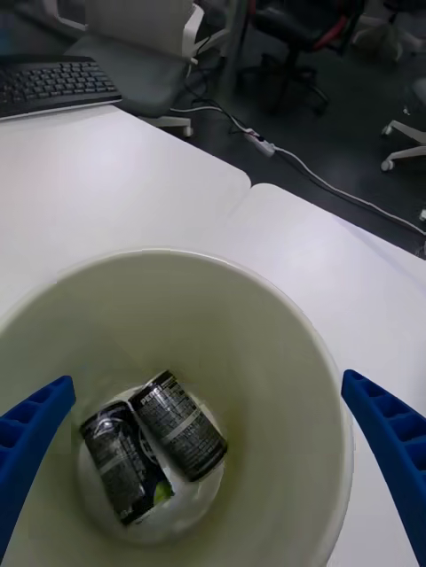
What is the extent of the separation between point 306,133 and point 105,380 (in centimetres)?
232.3

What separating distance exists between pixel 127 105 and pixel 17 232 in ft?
3.724

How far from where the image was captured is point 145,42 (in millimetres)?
1543

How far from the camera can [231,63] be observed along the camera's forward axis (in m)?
2.624

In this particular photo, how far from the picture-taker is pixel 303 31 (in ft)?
6.139

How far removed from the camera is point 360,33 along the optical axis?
3.109 meters

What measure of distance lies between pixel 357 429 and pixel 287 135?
213.5 centimetres

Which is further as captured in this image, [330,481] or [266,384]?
[266,384]

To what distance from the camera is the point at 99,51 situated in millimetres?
1528

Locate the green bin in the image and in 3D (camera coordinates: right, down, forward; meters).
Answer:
[293,355], at (0.055, 0.048, 0.235)

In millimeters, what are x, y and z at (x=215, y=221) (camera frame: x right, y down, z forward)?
(6, -106, 572)

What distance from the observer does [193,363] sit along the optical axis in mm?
328

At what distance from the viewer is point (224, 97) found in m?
2.355

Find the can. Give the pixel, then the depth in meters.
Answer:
(177, 425), 0.309 meters

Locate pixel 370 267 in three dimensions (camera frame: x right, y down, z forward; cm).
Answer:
(26.2, -2.9, 57.3)

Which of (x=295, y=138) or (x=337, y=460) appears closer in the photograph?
(x=337, y=460)

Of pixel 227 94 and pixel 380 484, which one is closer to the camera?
pixel 380 484

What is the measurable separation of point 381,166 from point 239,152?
90.2 centimetres

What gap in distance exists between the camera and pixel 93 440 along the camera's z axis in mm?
303
